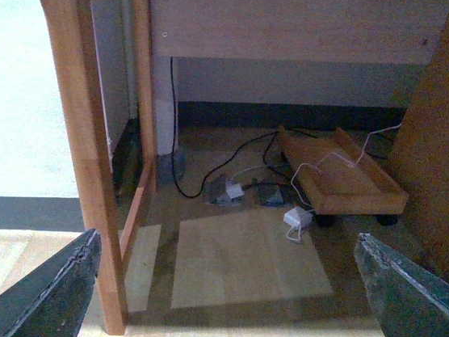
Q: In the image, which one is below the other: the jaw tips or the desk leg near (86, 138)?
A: The jaw tips appear below the desk leg near (86, 138) in the image.
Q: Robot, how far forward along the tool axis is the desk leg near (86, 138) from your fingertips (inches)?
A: Only counting the approach direction, the desk leg near (86, 138) is forward of the fingertip plane by 11.7 inches.
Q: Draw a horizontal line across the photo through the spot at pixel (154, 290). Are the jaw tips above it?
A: Yes.
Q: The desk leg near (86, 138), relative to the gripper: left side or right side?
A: Horizontally, the desk leg near (86, 138) is offset from the gripper to the left.
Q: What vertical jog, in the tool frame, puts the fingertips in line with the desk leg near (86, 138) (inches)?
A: For the arm to point straight at the desk leg near (86, 138), its up/down shift in the tool frame is 3.7 inches down.
